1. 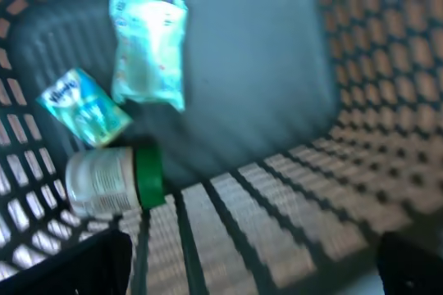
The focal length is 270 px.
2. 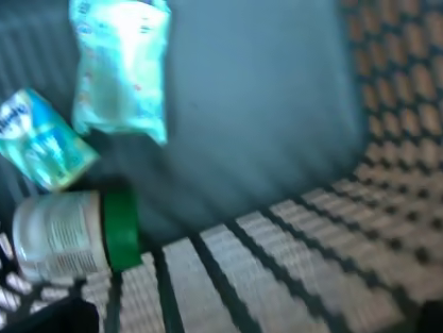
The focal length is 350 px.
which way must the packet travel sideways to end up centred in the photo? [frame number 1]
right
